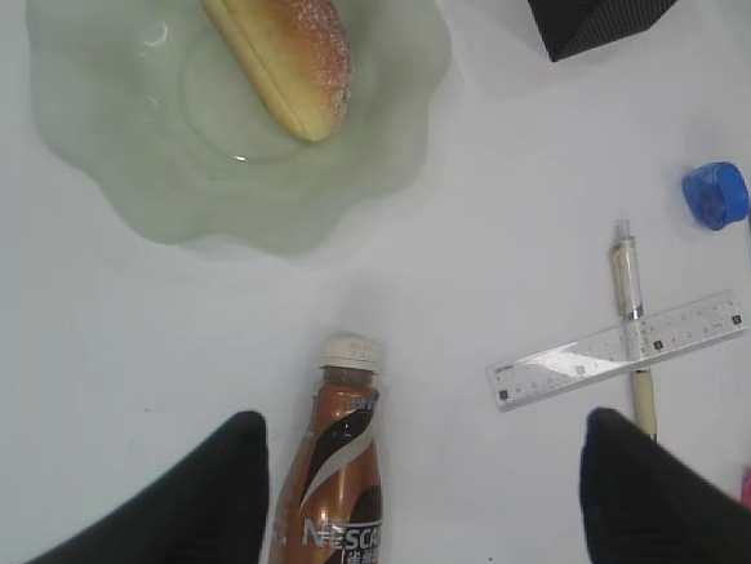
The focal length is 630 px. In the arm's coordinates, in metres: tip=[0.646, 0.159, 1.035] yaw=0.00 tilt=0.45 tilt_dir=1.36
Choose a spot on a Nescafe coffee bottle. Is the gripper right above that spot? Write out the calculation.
Nescafe coffee bottle: at (325, 542)
Where the gripper would land: (379, 373)
Offset right in the image ~ -0.027 m
Offset up in the image ~ -0.083 m
Image right, in the arm's axes = (cos(yaw), sin(yaw)) = (cos(0.00), sin(0.00)) = (1.000, 0.000)
Image up, in the arm's axes = (-sin(yaw), cos(yaw)) = (0.000, 1.000)
Move = offset right * image right + offset up * image up = -0.027 * (1.000, 0.000) + (-0.083) * (0.000, 1.000) = (-0.027, -0.083) m
Target = tip + move = (0.646, 0.159) + (-0.027, -0.083) = (0.619, 0.076) m
Distance to move = sqrt((-0.027)**2 + (-0.083)**2) = 0.087 m
Lined up (within 0.02 m)? 0.087 >= 0.02, so no
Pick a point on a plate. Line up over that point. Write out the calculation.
Plate: at (145, 102)
Where the gripper would land: (379, 373)
Offset right in the image ~ -0.137 m
Offset up in the image ~ 0.156 m
Image right, in the arm's axes = (cos(yaw), sin(yaw)) = (cos(0.00), sin(0.00)) = (1.000, 0.000)
Image up, in the arm's axes = (-sin(yaw), cos(yaw)) = (0.000, 1.000)
Move = offset right * image right + offset up * image up = -0.137 * (1.000, 0.000) + 0.156 * (0.000, 1.000) = (-0.137, 0.156) m
Target = tip + move = (0.646, 0.159) + (-0.137, 0.156) = (0.509, 0.315) m
Distance to move = sqrt((-0.137)**2 + 0.156**2) = 0.208 m
Already lined up (within 0.02 m)? 0.208 >= 0.02, so no
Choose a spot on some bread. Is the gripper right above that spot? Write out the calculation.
Bread: at (290, 48)
Where the gripper would land: (379, 373)
Offset right in the image ~ -0.049 m
Offset up in the image ~ 0.171 m
Image right, in the arm's axes = (cos(yaw), sin(yaw)) = (cos(0.00), sin(0.00)) = (1.000, 0.000)
Image up, in the arm's axes = (-sin(yaw), cos(yaw)) = (0.000, 1.000)
Move = offset right * image right + offset up * image up = -0.049 * (1.000, 0.000) + 0.171 * (0.000, 1.000) = (-0.049, 0.171) m
Target = tip + move = (0.646, 0.159) + (-0.049, 0.171) = (0.597, 0.330) m
Distance to move = sqrt((-0.049)**2 + 0.171**2) = 0.178 m
Lined up (within 0.02 m)? 0.178 >= 0.02, so no
